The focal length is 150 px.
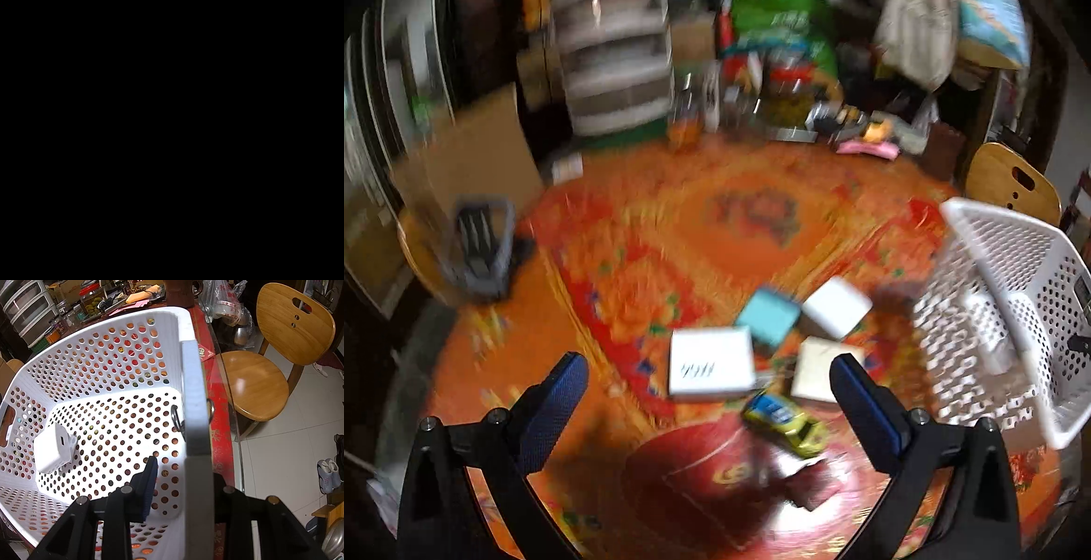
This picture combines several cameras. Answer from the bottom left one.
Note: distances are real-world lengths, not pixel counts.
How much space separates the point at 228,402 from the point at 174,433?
0.307 feet

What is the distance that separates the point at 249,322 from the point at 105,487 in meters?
0.901

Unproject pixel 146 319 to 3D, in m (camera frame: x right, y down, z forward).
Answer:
(-0.027, -0.102, 0.128)

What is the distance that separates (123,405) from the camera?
0.215 m

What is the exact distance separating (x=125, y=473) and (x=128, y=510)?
0.371 ft

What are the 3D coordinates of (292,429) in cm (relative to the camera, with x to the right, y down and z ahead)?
(90.5, 7.1, 87.3)

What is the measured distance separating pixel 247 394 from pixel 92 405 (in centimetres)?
62.7

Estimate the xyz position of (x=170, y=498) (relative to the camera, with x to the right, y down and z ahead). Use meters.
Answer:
(-0.002, 0.087, 0.152)

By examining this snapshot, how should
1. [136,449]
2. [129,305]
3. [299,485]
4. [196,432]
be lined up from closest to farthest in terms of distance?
1. [196,432]
2. [136,449]
3. [129,305]
4. [299,485]

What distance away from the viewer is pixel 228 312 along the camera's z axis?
0.520m

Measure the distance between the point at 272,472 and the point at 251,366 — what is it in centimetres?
67.4

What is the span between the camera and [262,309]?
18.94 inches

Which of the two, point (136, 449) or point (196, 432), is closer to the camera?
point (196, 432)

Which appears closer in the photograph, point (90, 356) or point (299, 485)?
point (90, 356)

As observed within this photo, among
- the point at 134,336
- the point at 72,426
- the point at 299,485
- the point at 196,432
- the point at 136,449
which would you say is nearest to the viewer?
the point at 196,432

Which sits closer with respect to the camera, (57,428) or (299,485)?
(57,428)

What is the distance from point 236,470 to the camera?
0.557 feet

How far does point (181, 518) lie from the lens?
0.135m

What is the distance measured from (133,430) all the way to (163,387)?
0.075 metres

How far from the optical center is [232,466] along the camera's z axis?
0.173 m

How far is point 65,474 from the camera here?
17.8cm

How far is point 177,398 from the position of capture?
0.680ft

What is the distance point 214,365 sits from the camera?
246 mm
